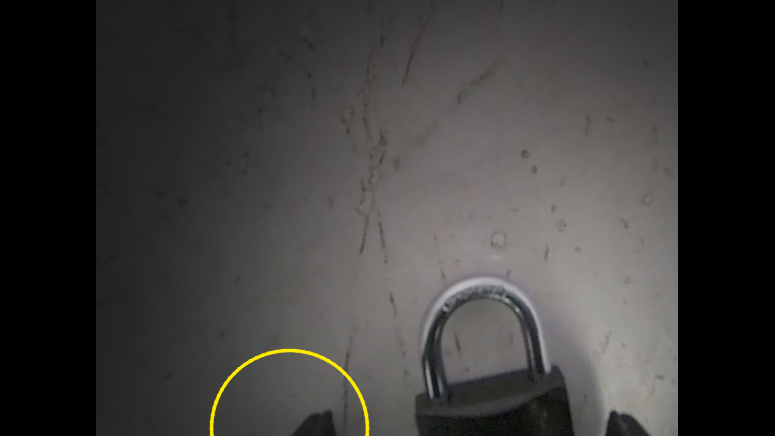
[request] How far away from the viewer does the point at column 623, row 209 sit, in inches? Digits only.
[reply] 3.6
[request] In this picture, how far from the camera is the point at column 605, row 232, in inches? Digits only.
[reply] 3.6
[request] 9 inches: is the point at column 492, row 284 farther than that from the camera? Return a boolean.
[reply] false
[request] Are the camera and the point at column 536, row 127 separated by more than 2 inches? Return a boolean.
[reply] true
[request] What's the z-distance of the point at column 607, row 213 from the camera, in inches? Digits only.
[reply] 3.6
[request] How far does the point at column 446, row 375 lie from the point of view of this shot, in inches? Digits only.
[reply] 4.0
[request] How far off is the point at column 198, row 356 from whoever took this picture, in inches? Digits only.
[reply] 4.3
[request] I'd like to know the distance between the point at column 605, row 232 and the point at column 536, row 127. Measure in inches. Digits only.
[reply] 1.1
